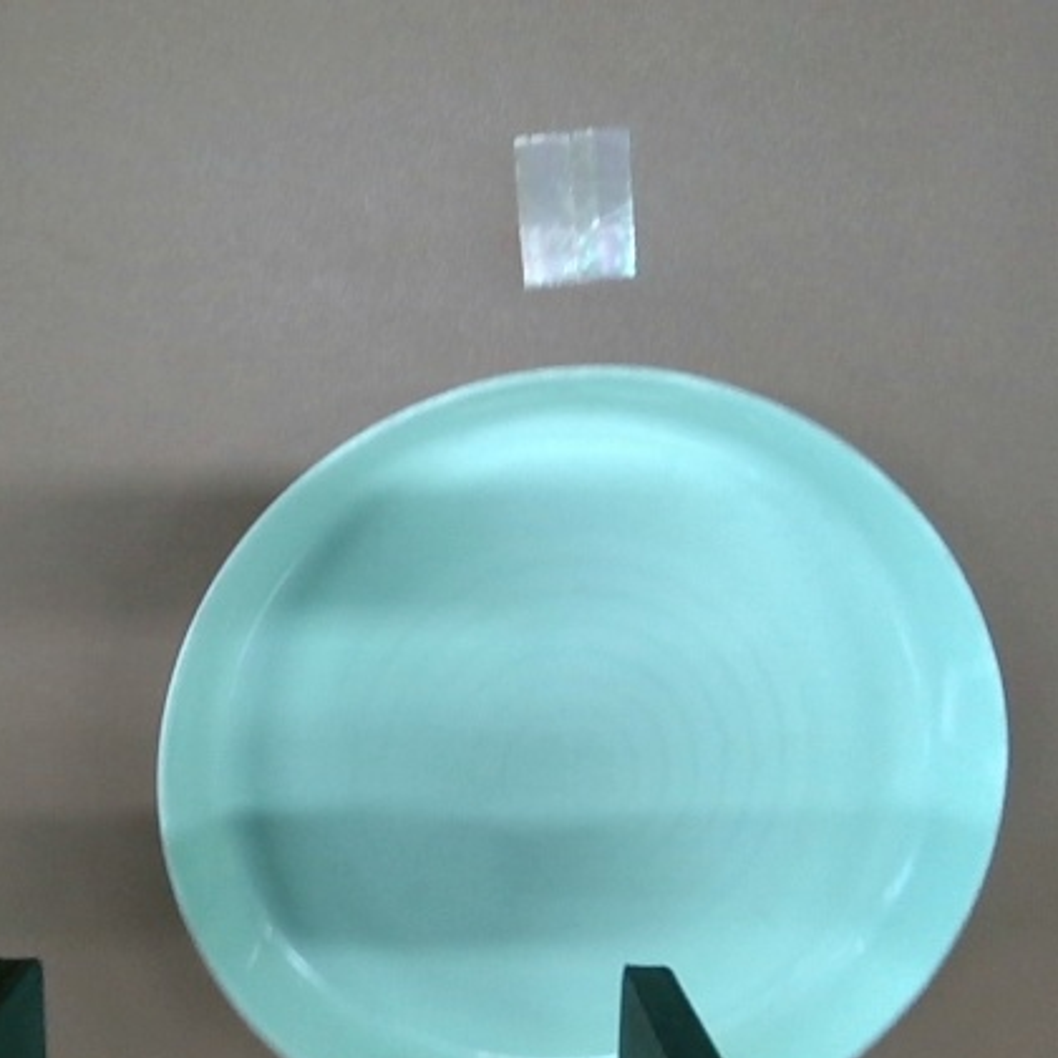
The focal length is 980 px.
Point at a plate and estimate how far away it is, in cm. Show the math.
Location: (593, 673)
Opposite edges: (181, 911), (977, 607)
Size in pixels = √((977 - 181)² + (911 - 607)²) = 852 px
True size ≈ 18.8 cm
Depth = focal length × true size / size in pixels = 980 × 18.8 / 852 = 21.6 cm
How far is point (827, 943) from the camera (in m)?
0.238
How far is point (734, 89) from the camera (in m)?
0.197
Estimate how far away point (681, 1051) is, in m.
0.121
